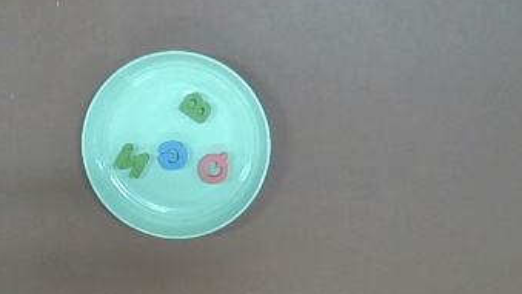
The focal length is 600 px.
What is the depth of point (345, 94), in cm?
63.4
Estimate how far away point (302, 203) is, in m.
0.66
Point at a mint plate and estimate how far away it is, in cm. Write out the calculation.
Pixel: (137, 117)
Opposite edges: (82, 145), (271, 145)
Size in pixels = 271 − 82 = 189 px
True size ≈ 19.9 cm
Distance from the camera = focal length × true size / size in pixels = 600 × 19.9 / 189 = 63.2 cm
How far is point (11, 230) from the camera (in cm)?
67.1
